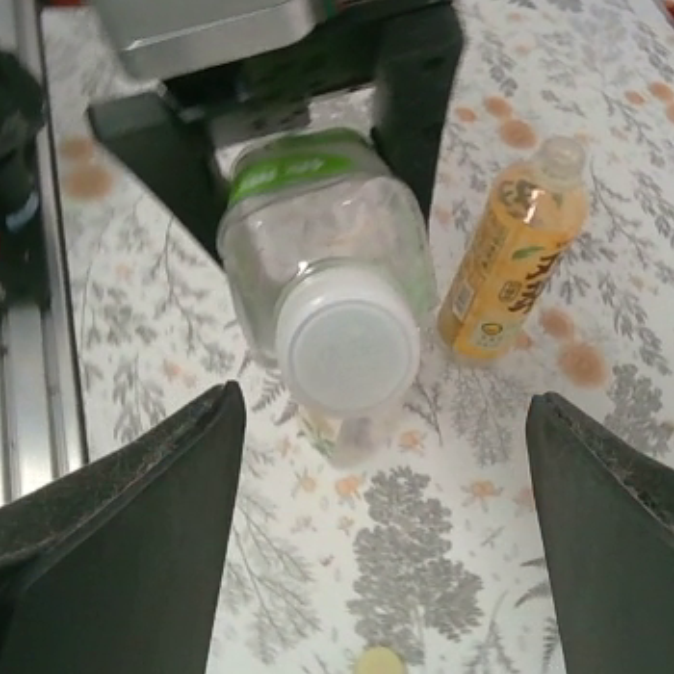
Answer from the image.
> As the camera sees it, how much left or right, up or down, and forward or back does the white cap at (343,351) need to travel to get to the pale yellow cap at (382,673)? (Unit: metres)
0.004 m right, then 0.215 m down, then 0.297 m forward
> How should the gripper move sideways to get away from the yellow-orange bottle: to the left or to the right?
left
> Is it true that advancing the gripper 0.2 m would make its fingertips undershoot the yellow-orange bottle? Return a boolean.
true
